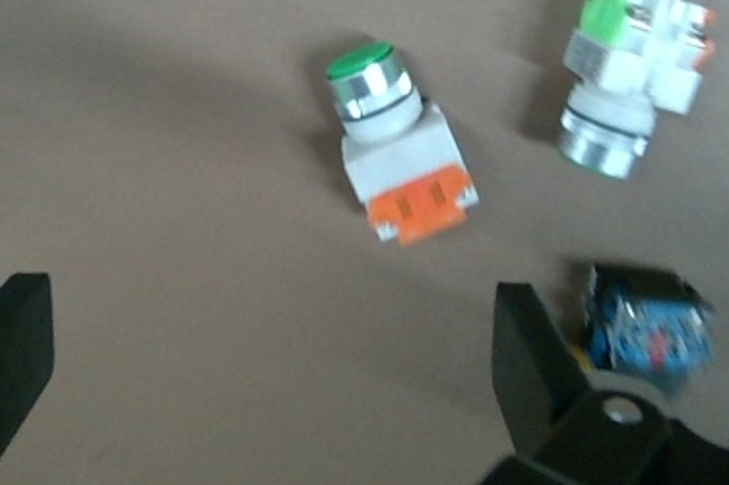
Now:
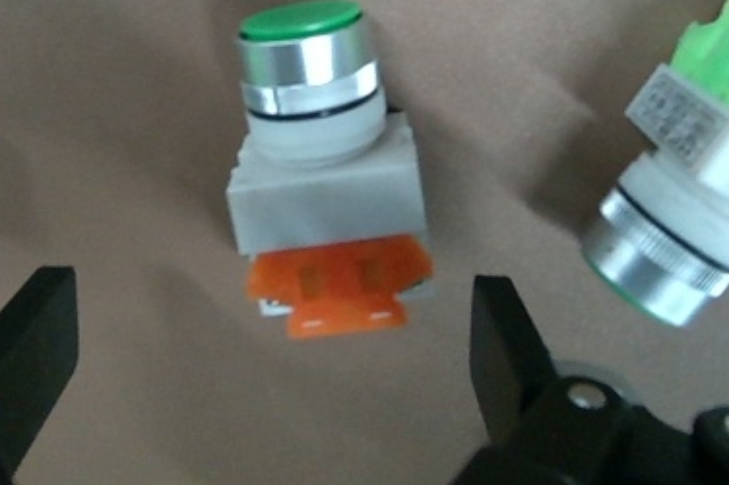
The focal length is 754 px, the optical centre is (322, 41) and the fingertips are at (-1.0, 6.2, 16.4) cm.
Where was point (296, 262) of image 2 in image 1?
[394, 198]
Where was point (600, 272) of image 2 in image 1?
[571, 159]
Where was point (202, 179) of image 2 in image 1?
[322, 165]
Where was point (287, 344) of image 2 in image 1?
[401, 249]
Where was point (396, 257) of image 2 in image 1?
[450, 180]
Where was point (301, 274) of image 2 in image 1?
[398, 204]
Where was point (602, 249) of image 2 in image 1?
[568, 146]
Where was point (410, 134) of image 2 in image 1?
[438, 109]
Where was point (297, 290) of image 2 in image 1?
[398, 214]
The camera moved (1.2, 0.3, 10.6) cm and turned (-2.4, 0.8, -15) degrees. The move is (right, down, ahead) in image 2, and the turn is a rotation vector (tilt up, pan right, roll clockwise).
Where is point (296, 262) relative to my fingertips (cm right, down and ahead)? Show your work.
Match in image 1: (394, 198)
Lens distortion: small
With the camera's turn undone = (394, 198) rotated by (2.4, -0.8, 15) degrees = (344, 177)
Parallax in y = 177 - 262 = -85 px
Pixels from centre = 177 - 41 = 136 px
Depth = (focal length * move down - pixels from centre * move ahead) / parallax = (754 * 0.3 - 136 * 10.6) / (-85) = (226.2 - 1441.6) / (-85) = -1215.4 / (-85) = 14.3 cm
Right of the camera = (x - centre x) * depth / focal length = (296 - 322) * 14.3 / 754 = -0.5 cm
Down from the camera = (y - centre y) * depth / focal length = (262 - 41) * 14.3 / 754 = 4.2 cm
From the fingertips = (right, down, depth) - fingertips = (-0.5, 4.2, 14.3) - (-1.0, 6.2, 16.4) = (0.5, -2.0, -2.1) cm
Between the fingers? no
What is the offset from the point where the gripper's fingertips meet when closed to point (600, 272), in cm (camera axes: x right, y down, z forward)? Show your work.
Match in image 1: (571, 159)
Lens distortion: small
With the camera's turn undone = (571, 159) rotated by (2.4, -0.8, 15) degrees = (523, 185)
Parallax in y = 185 - 272 = -87 px
Pixels from centre = 185 - 41 = 144 px
Depth = (focal length * move down - pixels from centre * move ahead) / parallax = (754 * 0.3 - 144 * 10.6) / (-87) = (226.2 - 1526.4) / (-87) = -1300.2 / (-87) = 14.9 cm
Right of the camera = (x - centre x) * depth / focal length = (600 - 322) * 14.9 / 754 = 5.5 cm
Down from the camera = (y - centre y) * depth / focal length = (272 - 41) * 14.9 / 754 = 4.6 cm
From the fingertips = (right, down, depth) - fingertips = (5.5, 4.6, 14.9) - (-1.0, 6.2, 16.4) = (6.5, -1.6, -1.5) cm
Between the fingers? no
